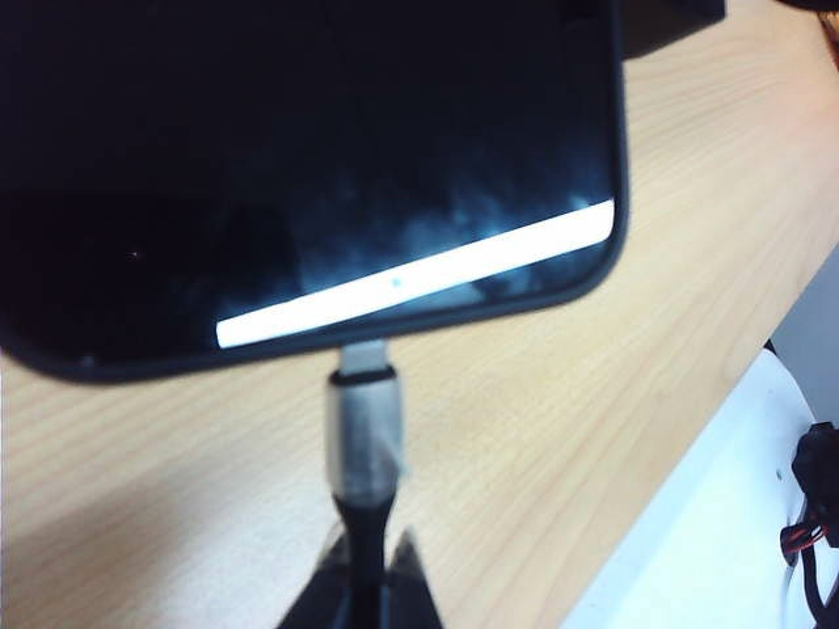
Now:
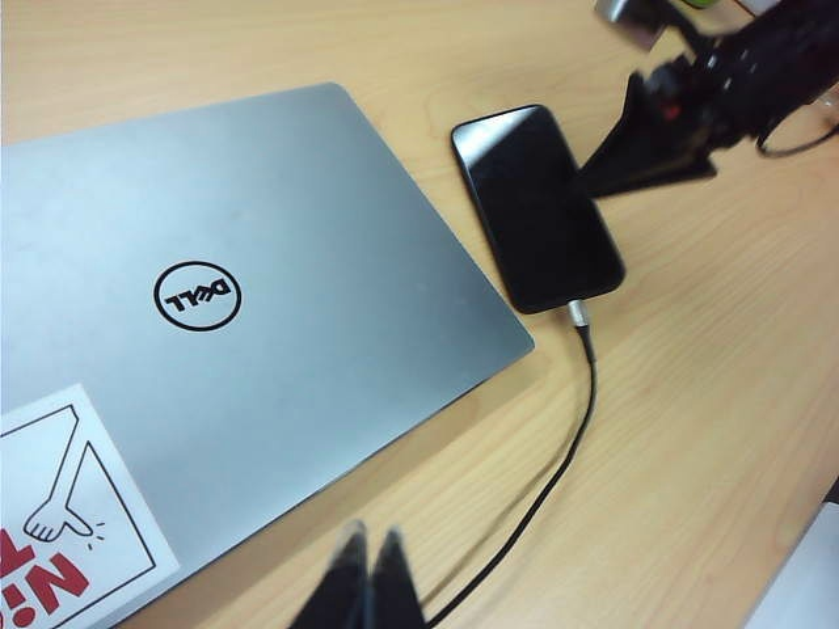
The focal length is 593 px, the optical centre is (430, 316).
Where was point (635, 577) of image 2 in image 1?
[582, 372]
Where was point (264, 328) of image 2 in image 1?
out of view
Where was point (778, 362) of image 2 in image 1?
[744, 184]
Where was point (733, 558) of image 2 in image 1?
[684, 377]
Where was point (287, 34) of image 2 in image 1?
out of view
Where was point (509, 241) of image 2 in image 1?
out of view
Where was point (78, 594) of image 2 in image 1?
out of view
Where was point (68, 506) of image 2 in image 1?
out of view
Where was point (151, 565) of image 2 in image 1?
out of view
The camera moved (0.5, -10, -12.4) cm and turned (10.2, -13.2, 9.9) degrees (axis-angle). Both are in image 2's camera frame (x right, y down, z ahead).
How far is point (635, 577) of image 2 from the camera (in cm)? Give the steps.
In image 1: (582, 372)
Lens distortion: small
Corrected for the turn = (582, 372) rotated by (-10.2, 13.2, -9.9) degrees = (766, 448)
Shift in x = 766 − 635 = 131 px
Pixels from centre = 766 − 430 = 336 px
Depth = (focal length × move right − pixels from centre × move ahead) ÷ shift = (593 × 0.5 − 336 × (-12.4)) ÷ 131 = (296.5 − (-4166.4)) ÷ 131 = 4462.9 ÷ 131 = 34.1 cm
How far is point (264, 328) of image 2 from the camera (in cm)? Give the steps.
In image 1: out of view, so can't triangulate
Estimated depth ≈ 30.3 cm
